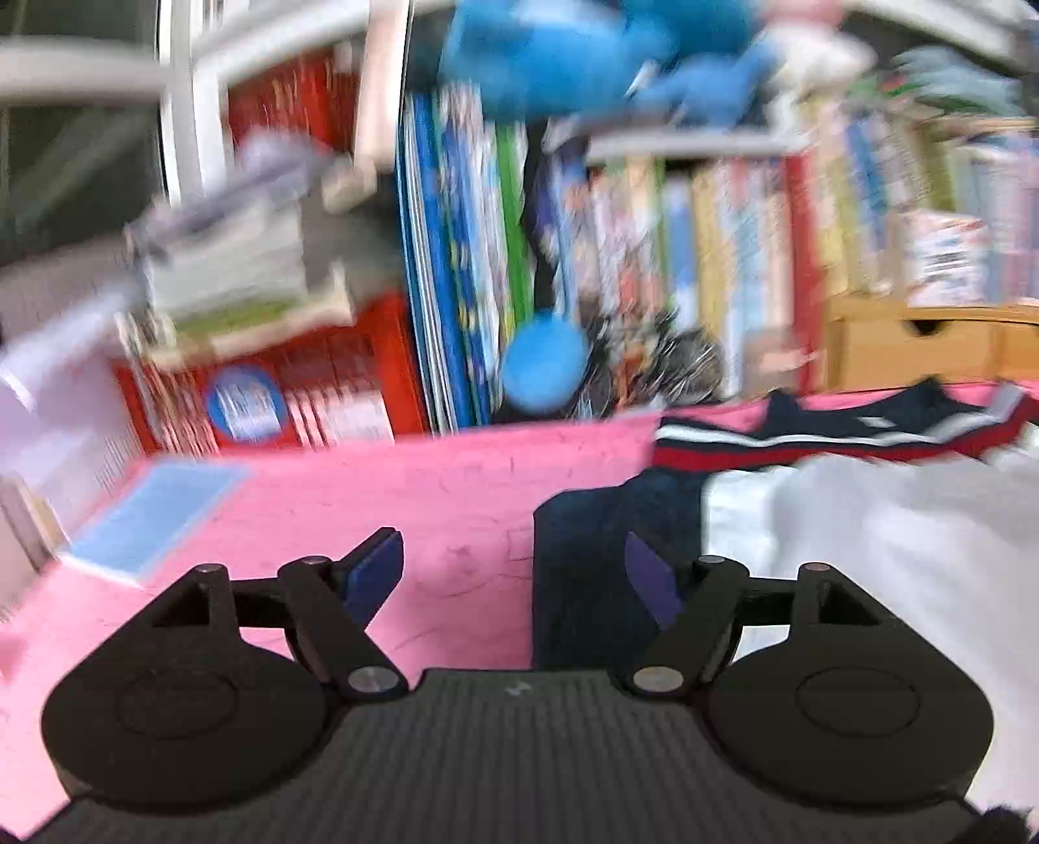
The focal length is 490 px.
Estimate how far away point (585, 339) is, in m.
0.394
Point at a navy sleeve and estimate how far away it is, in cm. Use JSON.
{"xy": [584, 572], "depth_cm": 21.0}
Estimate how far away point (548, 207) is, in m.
0.370
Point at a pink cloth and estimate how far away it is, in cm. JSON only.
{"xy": [357, 500], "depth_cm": 33.5}
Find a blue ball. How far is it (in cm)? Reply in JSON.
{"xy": [542, 370], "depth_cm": 37.3}
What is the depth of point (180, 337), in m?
0.327
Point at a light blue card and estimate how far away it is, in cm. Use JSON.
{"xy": [150, 512], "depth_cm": 34.6}
